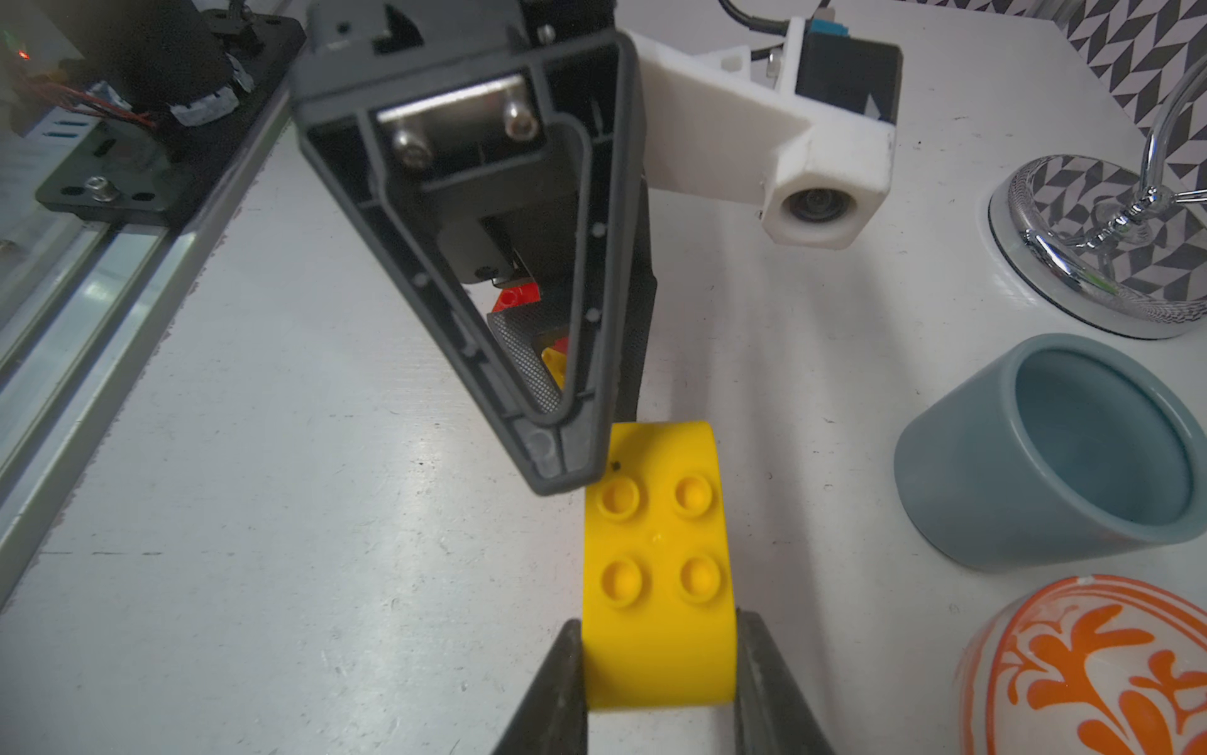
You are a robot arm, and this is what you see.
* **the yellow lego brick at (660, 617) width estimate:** 3cm.
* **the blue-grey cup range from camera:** 14cm.
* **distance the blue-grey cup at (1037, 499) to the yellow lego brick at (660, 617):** 15cm.
